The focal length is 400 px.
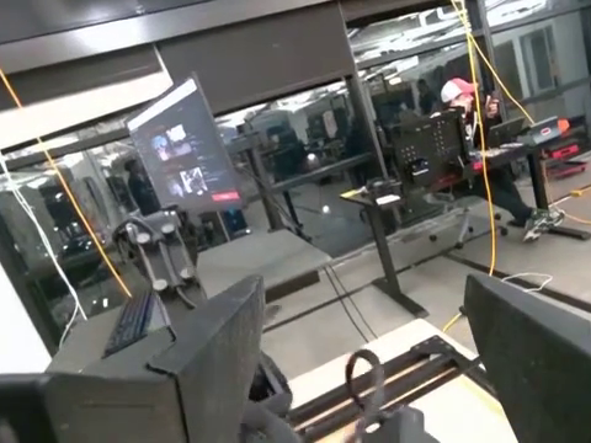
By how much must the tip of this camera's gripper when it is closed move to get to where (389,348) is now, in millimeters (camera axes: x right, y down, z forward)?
(166, 234, 667)

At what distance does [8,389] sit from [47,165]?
370.5 centimetres

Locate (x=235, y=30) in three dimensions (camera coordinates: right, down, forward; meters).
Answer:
(-0.465, -1.514, 3.199)

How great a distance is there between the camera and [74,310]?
3.479 m

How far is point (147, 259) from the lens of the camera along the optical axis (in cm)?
43.1

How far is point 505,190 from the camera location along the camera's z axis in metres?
2.809

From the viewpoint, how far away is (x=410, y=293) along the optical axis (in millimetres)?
2750

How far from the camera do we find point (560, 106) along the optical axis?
164.61 inches

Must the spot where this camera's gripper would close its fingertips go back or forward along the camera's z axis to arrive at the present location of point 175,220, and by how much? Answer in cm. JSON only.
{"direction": "forward", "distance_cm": 32.0}

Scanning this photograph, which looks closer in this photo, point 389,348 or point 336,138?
point 389,348

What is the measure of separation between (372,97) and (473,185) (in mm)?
1464

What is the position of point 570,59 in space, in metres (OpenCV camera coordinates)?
(3.038, -1.793, 4.102)

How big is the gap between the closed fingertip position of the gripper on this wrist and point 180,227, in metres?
0.350

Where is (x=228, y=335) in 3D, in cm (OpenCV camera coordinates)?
(-1.3, 2.2, 7.9)

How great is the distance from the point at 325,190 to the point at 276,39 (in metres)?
1.380

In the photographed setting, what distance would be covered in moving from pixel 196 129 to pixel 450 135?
5.724 ft

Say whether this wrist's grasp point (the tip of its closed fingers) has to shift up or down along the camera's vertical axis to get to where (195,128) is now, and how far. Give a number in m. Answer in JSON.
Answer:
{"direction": "up", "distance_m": 0.235}

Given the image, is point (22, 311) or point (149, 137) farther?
point (22, 311)

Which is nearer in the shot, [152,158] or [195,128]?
[195,128]

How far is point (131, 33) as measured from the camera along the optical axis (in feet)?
9.867

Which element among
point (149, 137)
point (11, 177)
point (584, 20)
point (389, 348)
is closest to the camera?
point (389, 348)

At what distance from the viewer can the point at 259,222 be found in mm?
3424

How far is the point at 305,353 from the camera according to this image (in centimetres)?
253.5

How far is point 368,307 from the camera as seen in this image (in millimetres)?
2826

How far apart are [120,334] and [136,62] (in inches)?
103.96

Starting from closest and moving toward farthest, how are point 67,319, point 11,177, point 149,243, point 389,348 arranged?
point 149,243
point 389,348
point 11,177
point 67,319

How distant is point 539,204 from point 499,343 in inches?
131.62
